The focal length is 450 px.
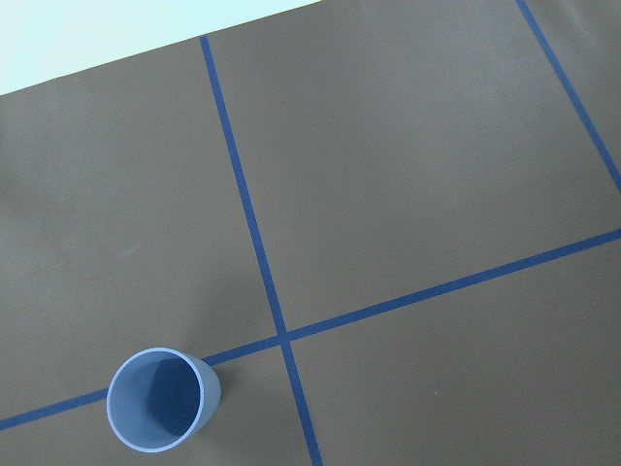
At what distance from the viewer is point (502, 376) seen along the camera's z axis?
44.9 centimetres

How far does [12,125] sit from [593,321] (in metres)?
0.703

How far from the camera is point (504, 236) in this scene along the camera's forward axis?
1.598 feet

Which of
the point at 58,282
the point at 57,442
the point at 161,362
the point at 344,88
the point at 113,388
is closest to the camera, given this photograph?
the point at 113,388

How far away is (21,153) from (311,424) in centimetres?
46.5

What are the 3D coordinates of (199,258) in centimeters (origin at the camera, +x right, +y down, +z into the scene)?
(-12.3, 2.5, 49.9)

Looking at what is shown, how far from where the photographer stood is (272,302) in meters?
0.482

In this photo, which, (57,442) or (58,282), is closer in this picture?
(57,442)

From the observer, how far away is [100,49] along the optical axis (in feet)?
1.901

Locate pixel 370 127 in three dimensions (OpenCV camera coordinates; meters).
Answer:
(0.070, -0.127, 0.531)

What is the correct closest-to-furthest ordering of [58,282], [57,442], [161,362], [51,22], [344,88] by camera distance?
[161,362]
[57,442]
[58,282]
[344,88]
[51,22]

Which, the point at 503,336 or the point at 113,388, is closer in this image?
the point at 113,388

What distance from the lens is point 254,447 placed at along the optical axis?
44.4 cm

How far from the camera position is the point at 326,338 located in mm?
468

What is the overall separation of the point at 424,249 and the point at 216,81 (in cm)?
32.4

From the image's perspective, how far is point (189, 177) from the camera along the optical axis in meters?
0.527

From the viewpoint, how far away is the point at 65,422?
0.460 meters

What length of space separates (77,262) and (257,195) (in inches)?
8.47

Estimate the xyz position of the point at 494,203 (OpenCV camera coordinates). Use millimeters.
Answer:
(202, -36, 498)

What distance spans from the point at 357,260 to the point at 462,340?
0.134 meters

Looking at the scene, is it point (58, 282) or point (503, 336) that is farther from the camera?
point (58, 282)

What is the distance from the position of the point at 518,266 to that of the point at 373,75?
279 mm

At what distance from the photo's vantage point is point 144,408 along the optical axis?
1.340 feet
